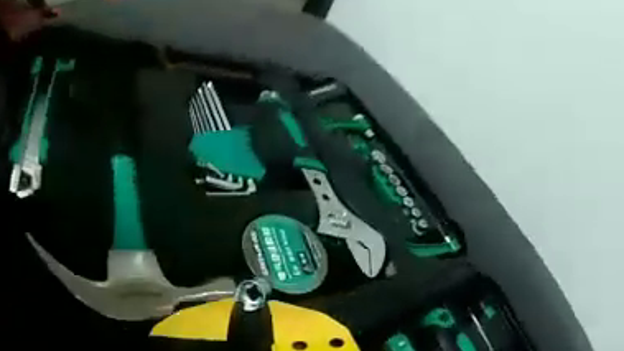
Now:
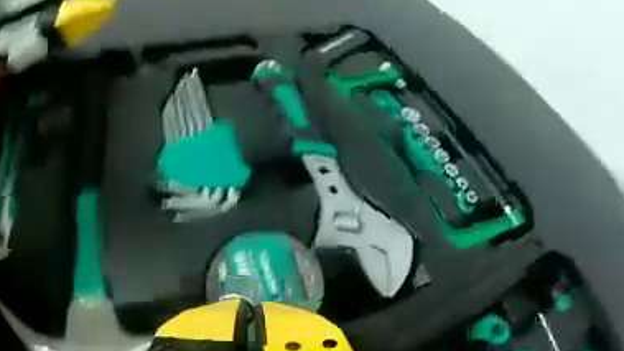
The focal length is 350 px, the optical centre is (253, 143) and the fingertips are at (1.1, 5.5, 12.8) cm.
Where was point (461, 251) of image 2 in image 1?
[417, 258]
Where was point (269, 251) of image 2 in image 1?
[286, 230]
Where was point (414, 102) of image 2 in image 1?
[380, 148]
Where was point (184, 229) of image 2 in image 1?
[217, 202]
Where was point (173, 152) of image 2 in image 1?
[201, 140]
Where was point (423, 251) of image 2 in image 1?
[392, 252]
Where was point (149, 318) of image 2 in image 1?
[190, 272]
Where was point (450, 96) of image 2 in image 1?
[407, 150]
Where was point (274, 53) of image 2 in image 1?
[274, 86]
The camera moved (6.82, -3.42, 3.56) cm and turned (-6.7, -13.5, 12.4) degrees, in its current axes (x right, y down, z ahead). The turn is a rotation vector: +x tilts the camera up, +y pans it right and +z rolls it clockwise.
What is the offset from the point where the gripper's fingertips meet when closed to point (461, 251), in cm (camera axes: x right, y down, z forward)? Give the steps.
Match in image 1: (417, 258)
Lens distortion: large, but it has little effect on this depth
With the camera's turn undone = (417, 258) rotated by (6.7, 13.5, -12.4) degrees = (546, 177)
Shift in x = 546 - 461 = 85 px
Pixels from centre = 546 - 253 = 293 px
Depth = (focal length × move right - pixels from centre × move ahead) / shift = (350 × 6.82 - 293 × 3.56) / 85 = (2387 - 1043.08) / 85 = 1343.92 / 85 = 15.8 cm
Right of the camera ≈ 11.2 cm
Down from the camera ≈ 5.9 cm
From the fingertips = (right, down, depth) - fingertips = (11.2, 5.9, 15.8) - (1.1, 5.5, 12.8) = (10.1, 0.4, 3.0) cm
Between the fingers? no
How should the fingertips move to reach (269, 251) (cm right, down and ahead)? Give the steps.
Match in image 1: (286, 230)
Lens distortion: small
With the camera's turn undone = (286, 230) rotated by (6.7, 13.5, -12.4) degrees = (385, 173)
Shift in x = 385 - 269 = 116 px
Pixels from centre = 385 - 253 = 132 px
Depth = (focal length × move right - pixels from centre × move ahead) / shift = (350 × 6.82 - 132 × 3.56) / 116 = (2387 - 469.92) / 116 = 1917.08 / 116 = 16.5 cm
Right of the camera ≈ 0.8 cm
Down from the camera ≈ 5.3 cm
From the fingertips = (right, down, depth) - fingertips = (0.8, 5.3, 16.5) - (1.1, 5.5, 12.8) = (-0.3, -0.2, 3.7) cm
Between the fingers? no
